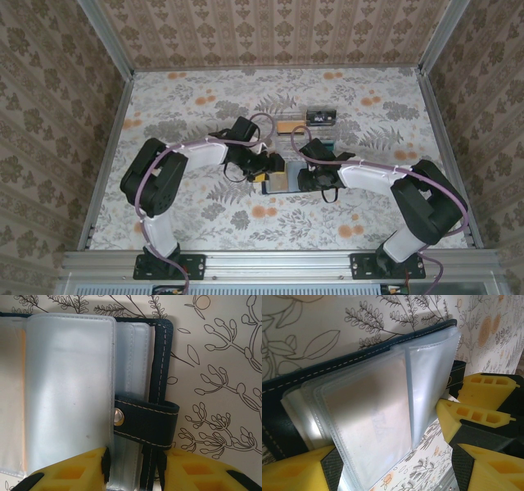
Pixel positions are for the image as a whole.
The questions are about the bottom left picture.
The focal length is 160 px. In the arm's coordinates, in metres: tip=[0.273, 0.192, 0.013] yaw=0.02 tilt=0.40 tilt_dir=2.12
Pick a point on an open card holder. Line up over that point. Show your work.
Open card holder: pixel (162, 377)
Spot straight below the gripper: (134, 453)
Error right in the picture: about 0.017 m
Error up in the picture: about 0.044 m
Picture right, in the arm's axes = (cos(yaw), sin(yaw)) = (cos(0.02), sin(0.02)) = (1.000, 0.020)
Picture up, in the arm's axes = (-sin(yaw), cos(yaw)) = (-0.020, 1.000)
Move = error right * picture right + error up * picture up = 0.017 * (1.000, 0.020) + 0.044 * (-0.020, 1.000) = (0.016, 0.044) m
Target = tip + move = (0.273, 0.192) + (0.016, 0.044) = (0.289, 0.236) m
Length of the move = sqrt(0.016^2 + 0.044^2) = 0.047 m
Lined up already (within 0.02 m)? 0.047 >= 0.02, so no
